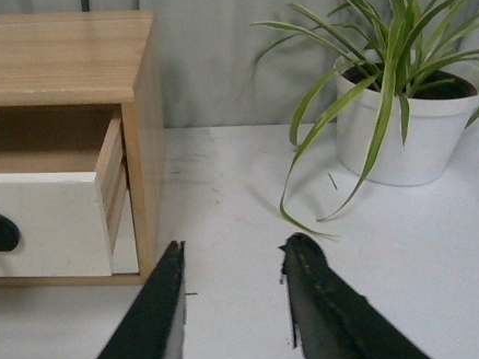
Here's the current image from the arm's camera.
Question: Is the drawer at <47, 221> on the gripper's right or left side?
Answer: Going by the photo, left.

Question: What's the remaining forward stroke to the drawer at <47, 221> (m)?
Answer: 0.129 metres.

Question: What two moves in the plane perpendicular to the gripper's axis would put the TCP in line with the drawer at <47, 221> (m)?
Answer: Shift 0.088 metres left and 0.099 metres down.

